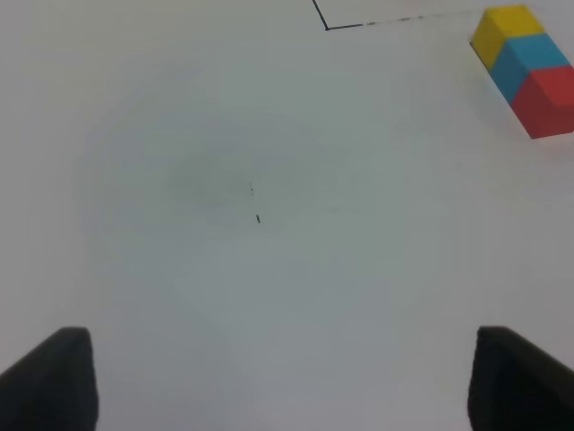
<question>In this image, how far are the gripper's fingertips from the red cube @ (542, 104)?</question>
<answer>Approximately 0.400 meters.</answer>
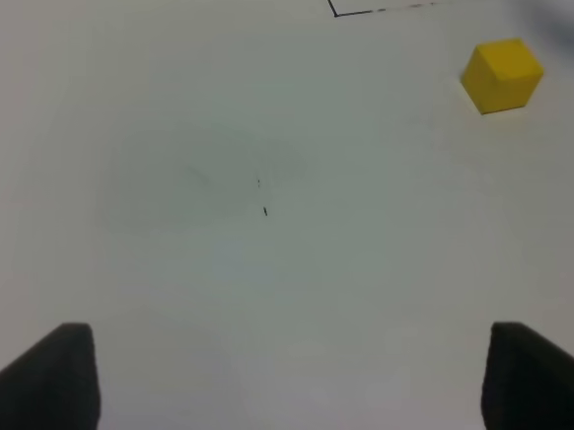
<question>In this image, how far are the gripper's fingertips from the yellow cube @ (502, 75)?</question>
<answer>Approximately 0.377 meters.</answer>
